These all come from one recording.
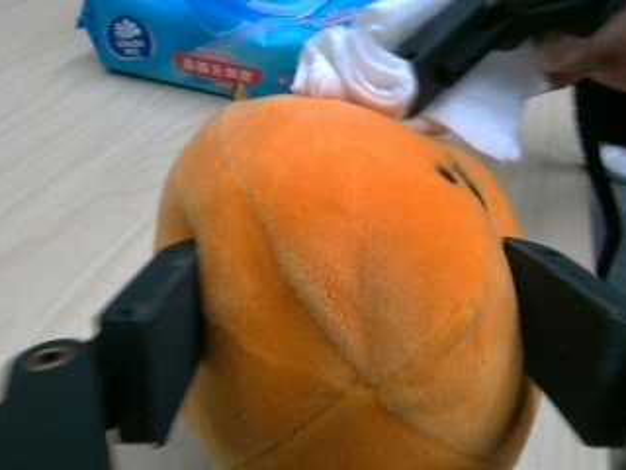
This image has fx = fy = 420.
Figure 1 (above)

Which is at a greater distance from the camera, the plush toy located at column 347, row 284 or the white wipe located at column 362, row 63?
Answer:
The white wipe, I'd say.
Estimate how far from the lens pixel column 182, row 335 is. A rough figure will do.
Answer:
Close to 7 centimetres.
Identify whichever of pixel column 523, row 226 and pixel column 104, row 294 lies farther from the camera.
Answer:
That would be pixel column 523, row 226.
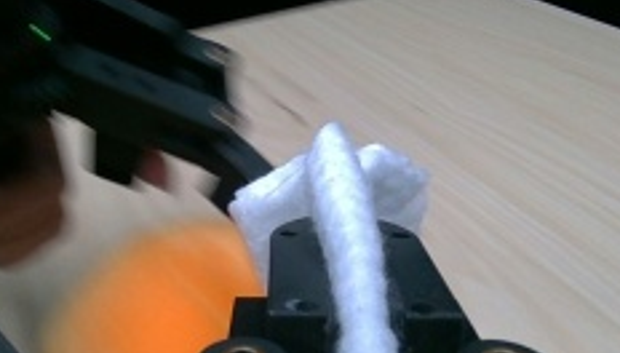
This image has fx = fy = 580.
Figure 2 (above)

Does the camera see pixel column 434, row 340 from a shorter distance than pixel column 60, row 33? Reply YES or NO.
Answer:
YES.
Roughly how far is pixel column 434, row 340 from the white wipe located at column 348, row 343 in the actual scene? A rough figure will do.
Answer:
Around 1 centimetre.
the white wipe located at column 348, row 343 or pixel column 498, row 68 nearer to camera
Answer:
Going with the white wipe located at column 348, row 343.
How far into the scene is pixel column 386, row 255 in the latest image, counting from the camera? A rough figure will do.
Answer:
It's 9 centimetres away.
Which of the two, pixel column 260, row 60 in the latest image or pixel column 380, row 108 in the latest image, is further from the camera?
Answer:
Pixel column 260, row 60 in the latest image, by depth.
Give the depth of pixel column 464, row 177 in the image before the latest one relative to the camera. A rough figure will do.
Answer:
Maybe 9 centimetres.
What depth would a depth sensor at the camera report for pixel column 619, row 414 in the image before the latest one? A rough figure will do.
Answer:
About 7 centimetres.
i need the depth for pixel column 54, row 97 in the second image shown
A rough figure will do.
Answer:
The camera is 15 centimetres from pixel column 54, row 97 in the second image shown.
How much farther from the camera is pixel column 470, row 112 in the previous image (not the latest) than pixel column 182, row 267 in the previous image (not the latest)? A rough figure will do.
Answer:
I'd say 7 centimetres.
